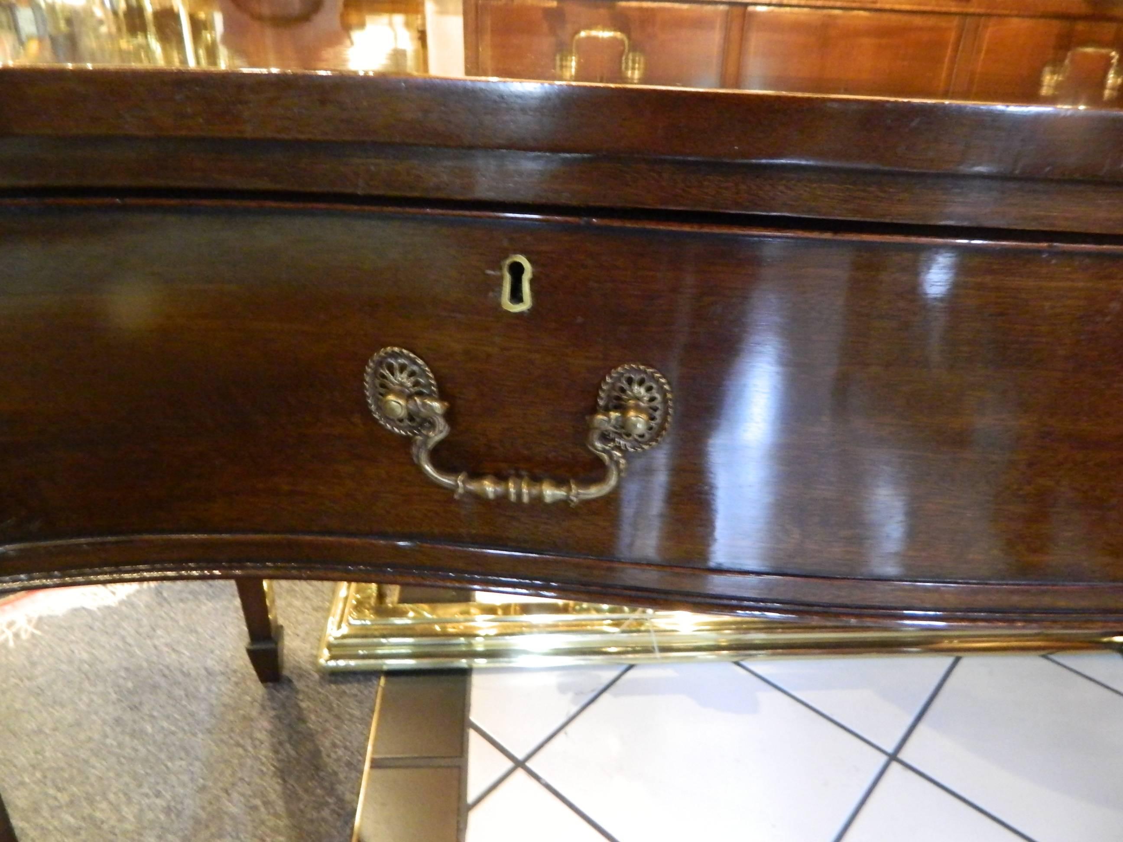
i need the depth for the white floor tile at (859, 691)
Measure in centimetres.
107.7

How far does the wooden table leg at (262, 629) lie from the point of view of this shot in centimetres?
104.4

Give me the depth of the spot at (124, 383). Measure in centimetres.
58.8

the depth at the spot at (527, 134) in centimetres?
51.9

i need the depth for the spot at (994, 535)
Measure in centimetres.
59.5

